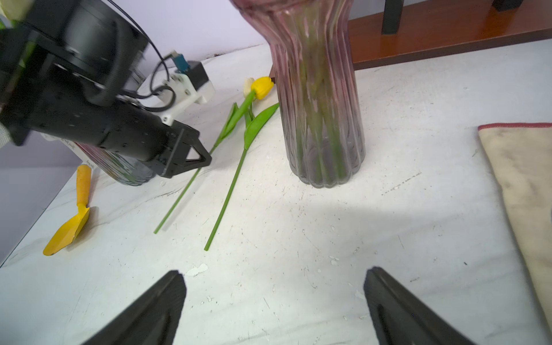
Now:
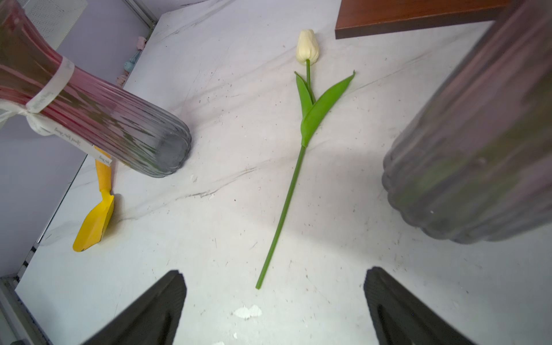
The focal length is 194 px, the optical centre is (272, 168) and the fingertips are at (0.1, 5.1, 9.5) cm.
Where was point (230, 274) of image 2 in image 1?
[185, 246]
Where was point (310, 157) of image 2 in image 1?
[250, 156]
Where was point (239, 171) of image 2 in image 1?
[199, 172]
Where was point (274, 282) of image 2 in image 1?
[219, 243]
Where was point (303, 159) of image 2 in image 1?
[244, 158]
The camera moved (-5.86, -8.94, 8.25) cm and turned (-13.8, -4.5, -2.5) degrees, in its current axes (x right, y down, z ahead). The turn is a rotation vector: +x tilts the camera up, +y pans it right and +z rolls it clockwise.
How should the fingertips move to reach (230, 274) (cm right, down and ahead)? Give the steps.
Match in image 1: (185, 246)
Lens distortion: small
With the camera's turn undone = (185, 246) rotated by (13.8, 4.5, 2.5) degrees = (205, 191)
Disparity in y = 191 - 274 = -83 px
Pixels from centre = 191 - 168 = 23 px
Depth = (focal length * move down - pixels from centre * move ahead) / disparity = (194 * (-8.94) - 23 * 8.25) / (-83) = (-1734.36 - 189.75) / (-83) = -1924.11 / (-83) = 23.2 cm
Right of the camera ≈ -5.0 cm
Down from the camera ≈ 11.8 cm
Offset = (right, down, depth) - fingertips = (-5.0, 11.8, 23.2) - (0.1, 5.1, 9.5) = (-5.1, 6.7, 13.7) cm
Is that point where the fingertips would close? no
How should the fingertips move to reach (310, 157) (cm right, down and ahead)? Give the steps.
Match in image 1: (250, 156)
Lens distortion: small
With the camera's turn undone = (250, 156) rotated by (13.8, 4.5, 2.5) degrees = (266, 107)
Disparity in y = 107 - 157 = -50 px
Pixels from centre = 107 - 168 = -61 px
Depth = (focal length * move down - pixels from centre * move ahead) / disparity = (194 * (-8.94) - (-61) * 8.25) / (-50) = (-1734.36 - (-503.25)) / (-50) = -1231.11 / (-50) = 24.6 cm
Right of the camera = (x - centre x) * depth / focal length = (310 - 272) * 24.6 / 194 = 4.8 cm
Down from the camera = (y - centre y) * depth / focal length = (157 - 168) * 24.6 / 194 = -1.4 cm
Offset = (right, down, depth) - fingertips = (4.8, -1.4, 24.6) - (0.1, 5.1, 9.5) = (4.7, -6.5, 15.1) cm
Is that point where the fingertips would close? no
